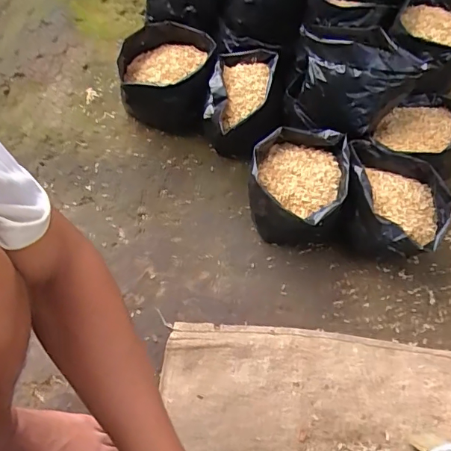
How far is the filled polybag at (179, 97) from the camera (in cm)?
88.7
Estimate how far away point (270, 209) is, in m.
0.680
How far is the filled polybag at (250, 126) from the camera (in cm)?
86.2
